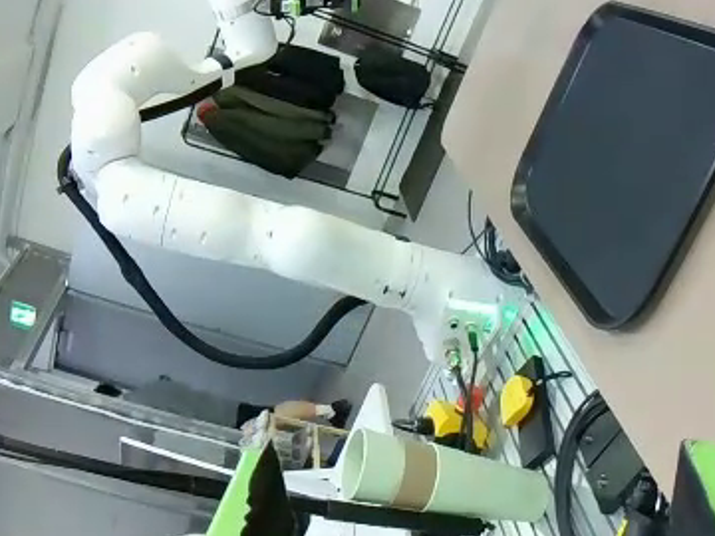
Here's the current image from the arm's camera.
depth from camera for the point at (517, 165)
2.7 feet
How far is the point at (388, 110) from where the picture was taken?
15.0 feet
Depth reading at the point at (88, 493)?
10.5 feet
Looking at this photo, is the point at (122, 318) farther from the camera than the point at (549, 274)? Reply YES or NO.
YES
